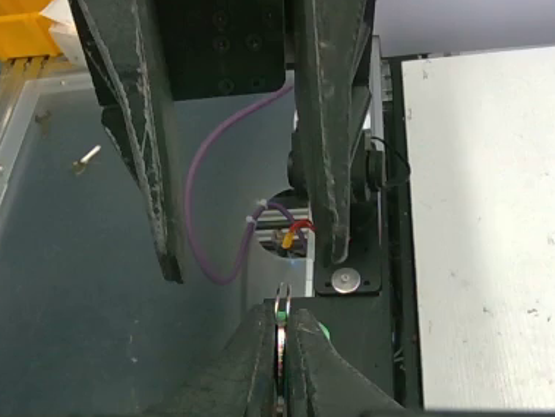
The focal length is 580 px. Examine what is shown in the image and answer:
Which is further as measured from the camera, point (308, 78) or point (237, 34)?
point (237, 34)

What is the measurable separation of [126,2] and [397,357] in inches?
18.80

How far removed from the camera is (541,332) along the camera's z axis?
1.736ft

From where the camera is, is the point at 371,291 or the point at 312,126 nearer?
the point at 312,126

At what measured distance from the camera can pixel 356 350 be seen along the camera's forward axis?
0.554m

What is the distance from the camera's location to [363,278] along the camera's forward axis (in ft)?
1.942

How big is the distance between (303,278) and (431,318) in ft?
0.453

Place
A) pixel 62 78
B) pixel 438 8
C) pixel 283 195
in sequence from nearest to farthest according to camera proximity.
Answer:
pixel 283 195
pixel 438 8
pixel 62 78

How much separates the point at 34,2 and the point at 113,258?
478 millimetres

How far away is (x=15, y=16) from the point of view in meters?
0.859

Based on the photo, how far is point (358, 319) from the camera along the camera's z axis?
0.572 metres

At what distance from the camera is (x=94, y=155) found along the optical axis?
778mm

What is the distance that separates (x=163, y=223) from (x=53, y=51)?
2.862 feet

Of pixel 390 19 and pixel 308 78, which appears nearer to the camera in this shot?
pixel 308 78

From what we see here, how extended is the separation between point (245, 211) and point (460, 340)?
0.922 feet

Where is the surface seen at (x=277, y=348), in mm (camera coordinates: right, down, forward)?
(0, 31, 126)

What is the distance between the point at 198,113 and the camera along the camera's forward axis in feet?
2.575

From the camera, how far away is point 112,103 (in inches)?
6.94

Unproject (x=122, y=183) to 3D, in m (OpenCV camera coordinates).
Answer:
(-0.196, -0.031, 0.739)

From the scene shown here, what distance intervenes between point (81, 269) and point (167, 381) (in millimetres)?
187

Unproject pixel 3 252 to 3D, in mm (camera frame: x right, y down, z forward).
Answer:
(-339, 55, 716)

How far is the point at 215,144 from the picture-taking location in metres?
0.750

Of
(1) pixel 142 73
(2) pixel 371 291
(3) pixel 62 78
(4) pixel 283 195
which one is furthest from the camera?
(3) pixel 62 78
